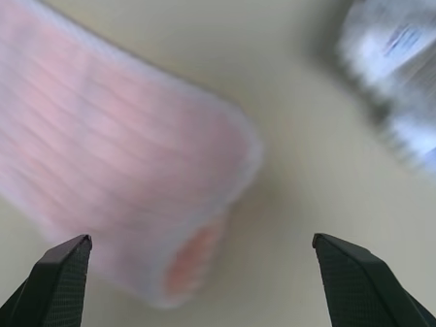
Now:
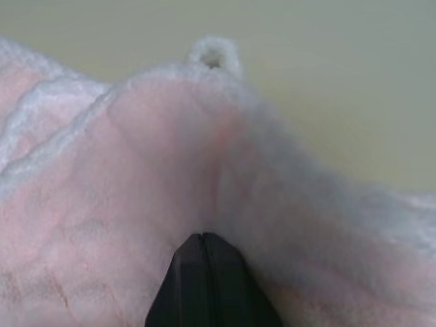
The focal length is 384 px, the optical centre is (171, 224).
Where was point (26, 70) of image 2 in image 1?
out of view
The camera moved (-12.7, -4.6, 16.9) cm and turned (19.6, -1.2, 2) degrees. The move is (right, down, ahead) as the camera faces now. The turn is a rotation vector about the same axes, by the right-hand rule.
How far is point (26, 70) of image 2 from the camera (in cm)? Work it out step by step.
Match in image 1: out of view, so can't triangulate
Depth ≈ 18.4 cm
